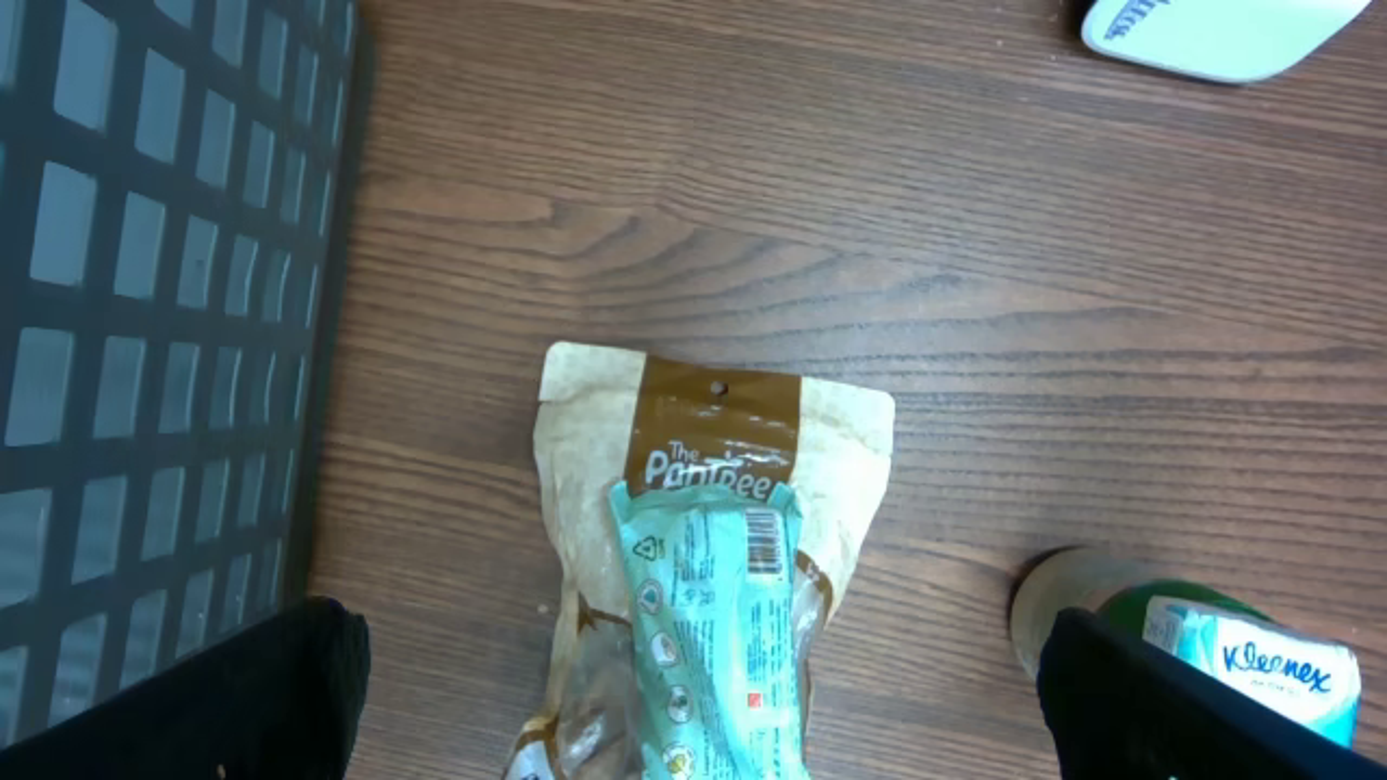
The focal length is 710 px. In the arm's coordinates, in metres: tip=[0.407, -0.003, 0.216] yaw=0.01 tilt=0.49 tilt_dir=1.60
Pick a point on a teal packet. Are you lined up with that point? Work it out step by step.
Teal packet: pixel (709, 542)
Where the gripper would land: (696, 496)
Offset right in the picture ≈ 0.005 m
Offset up in the picture ≈ -0.016 m
Picture right, in the arm's axes = (cos(yaw), sin(yaw)) = (cos(0.01), sin(0.01)) = (1.000, 0.010)
Picture up, in the arm's axes = (-sin(yaw), cos(yaw)) = (-0.010, 1.000)
Move = offset right × picture right + offset up × picture up = 0.005 × (1.000, 0.010) + (-0.016) × (-0.010, 1.000) = (0.005, -0.016) m
Goal = tip + move = (0.407, -0.003) + (0.005, -0.016) = (0.412, -0.019) m
Length of the move = √(0.005² + (-0.016)²) = 0.017 m
Lined up (within 0.02 m)? 0.017 < 0.02, so yes
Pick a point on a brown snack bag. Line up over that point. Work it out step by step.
Brown snack bag: pixel (662, 423)
Where the gripper would land: (696, 496)
Offset right in the picture ≈ -0.015 m
Offset up in the picture ≈ 0.028 m
Picture right, in the arm's axes = (cos(yaw), sin(yaw)) = (cos(0.01), sin(0.01)) = (1.000, 0.010)
Picture up, in the arm's axes = (-sin(yaw), cos(yaw)) = (-0.010, 1.000)
Move = offset right × picture right + offset up × picture up = -0.015 × (1.000, 0.010) + 0.028 × (-0.010, 1.000) = (-0.015, 0.028) m
Goal = tip + move = (0.407, -0.003) + (-0.015, 0.028) = (0.392, 0.025) m
Length of the move = √((-0.015)² + 0.028²) = 0.032 m
Lined up before the move (within 0.02 m)? 0.032 ≥ 0.02, so no
